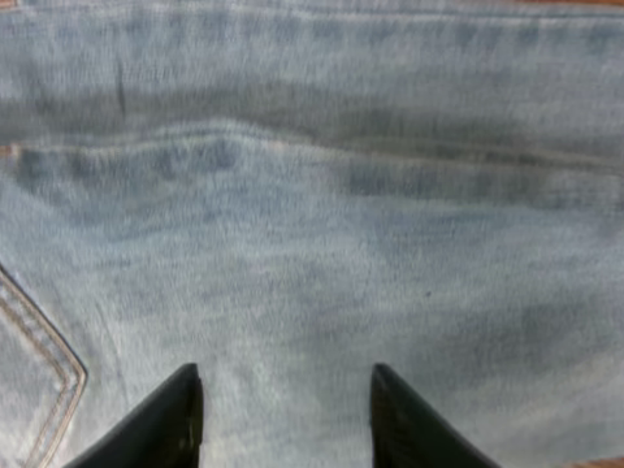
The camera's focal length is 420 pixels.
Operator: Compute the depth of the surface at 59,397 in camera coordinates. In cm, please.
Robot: roughly 20.0 cm
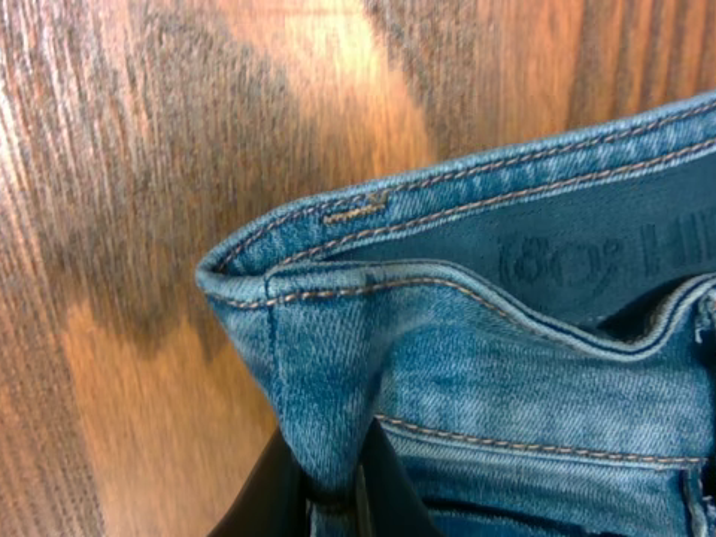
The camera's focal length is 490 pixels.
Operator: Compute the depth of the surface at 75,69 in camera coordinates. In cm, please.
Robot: roughly 8.0 cm
